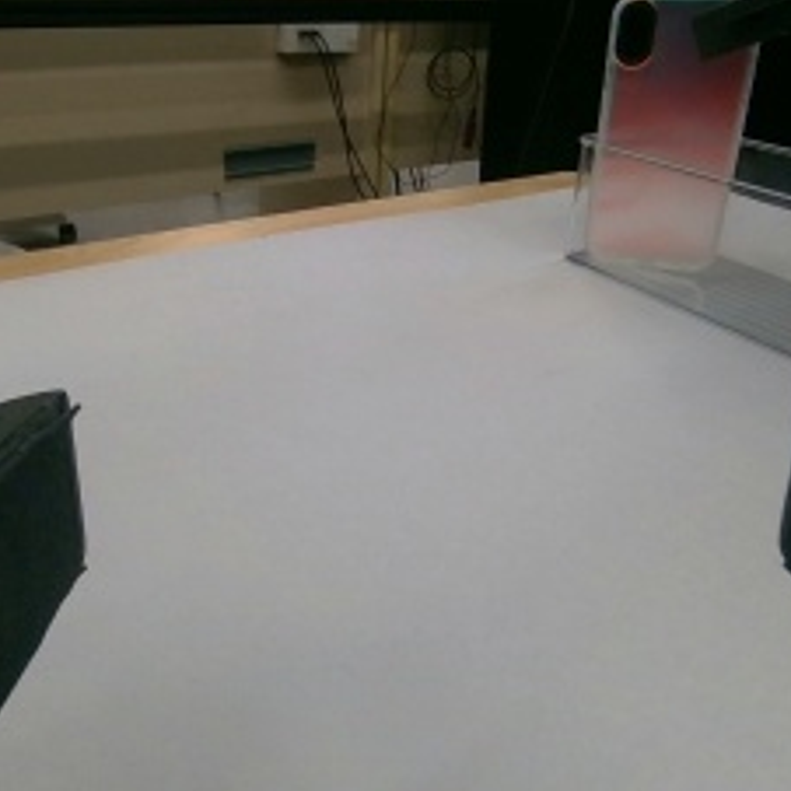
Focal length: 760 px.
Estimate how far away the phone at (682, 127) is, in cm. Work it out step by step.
Actual size ≈ 7.6 cm
Edge pixels: (599, 113), (740, 138)
Apparent size = sqrt((740 - 599)^2 + (138 - 113)^2) = 143 px
Depth = focal length * actual size / apparent size = 760 * 7.6 / 143 = 40.4 cm
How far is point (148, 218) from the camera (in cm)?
160.5
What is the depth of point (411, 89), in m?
1.62
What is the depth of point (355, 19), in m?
1.20
